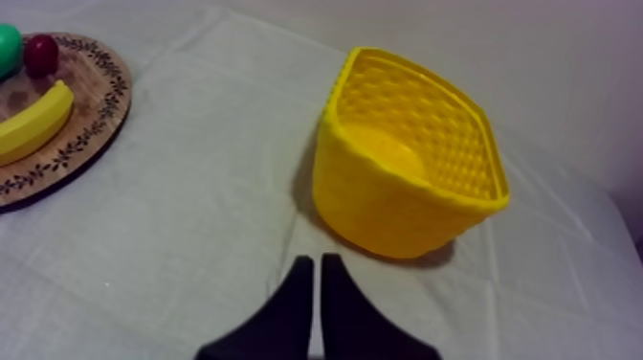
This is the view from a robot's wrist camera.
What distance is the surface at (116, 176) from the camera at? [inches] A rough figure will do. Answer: 11 in
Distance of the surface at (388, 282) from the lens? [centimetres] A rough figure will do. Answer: 32 cm
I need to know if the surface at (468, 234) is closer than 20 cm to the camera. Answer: No
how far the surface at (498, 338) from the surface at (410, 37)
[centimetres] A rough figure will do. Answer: 48 cm
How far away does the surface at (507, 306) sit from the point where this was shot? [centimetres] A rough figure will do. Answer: 35 cm
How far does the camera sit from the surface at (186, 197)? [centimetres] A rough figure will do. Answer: 31 cm
